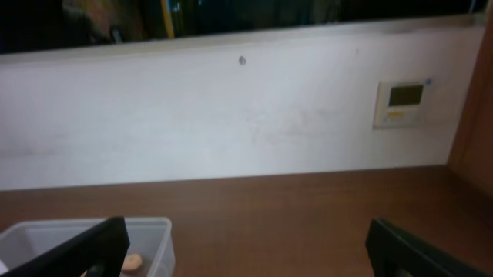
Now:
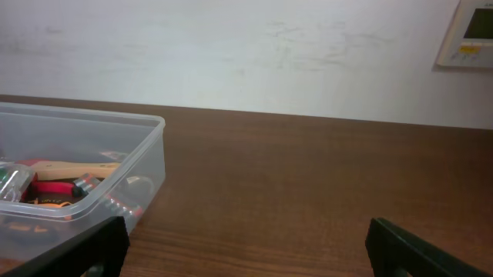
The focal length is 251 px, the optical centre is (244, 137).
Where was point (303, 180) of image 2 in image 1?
[282, 243]
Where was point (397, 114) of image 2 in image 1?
[353, 163]
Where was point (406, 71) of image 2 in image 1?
[352, 132]
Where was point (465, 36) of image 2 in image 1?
[389, 105]
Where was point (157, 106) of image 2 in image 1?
[156, 182]
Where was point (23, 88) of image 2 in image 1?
[36, 180]
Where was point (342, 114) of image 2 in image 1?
[310, 169]
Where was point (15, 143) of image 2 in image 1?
[51, 248]
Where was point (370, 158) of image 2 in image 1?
[332, 212]
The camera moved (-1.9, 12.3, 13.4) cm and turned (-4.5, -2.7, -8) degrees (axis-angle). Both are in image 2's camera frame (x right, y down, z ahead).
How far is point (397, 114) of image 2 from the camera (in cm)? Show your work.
Match in image 1: (353, 163)
Lens distortion: small
Without the rotation = (353, 163) rotated by (4.5, 2.7, 8) degrees = (363, 160)
Parallax in y = 160 - 114 = 46 px
Pixels from centre = 160 - 137 = 23 px
Depth = (focal length × move down - pixels from centre × move ahead) / parallax = (251 × 12.3 - 23 × 13.4) / 46 = (3087.3 - 308.2) / 46 = 2779.1 / 46 = 60.4 cm
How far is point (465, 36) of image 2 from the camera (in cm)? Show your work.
Match in image 1: (389, 105)
Lens distortion: small
Without the rotation = (389, 105) rotated by (4.5, 2.7, 8) degrees = (411, 106)
Parallax in y = 106 - 36 = 70 px
Pixels from centre = 106 - 137 = -31 px
Depth = (focal length × move down - pixels from centre × move ahead) / parallax = (251 × 12.3 - (-31) × 13.4) / 70 = (3087.3 - (-415.4)) / 70 = 3502.7 / 70 = 50.0 cm
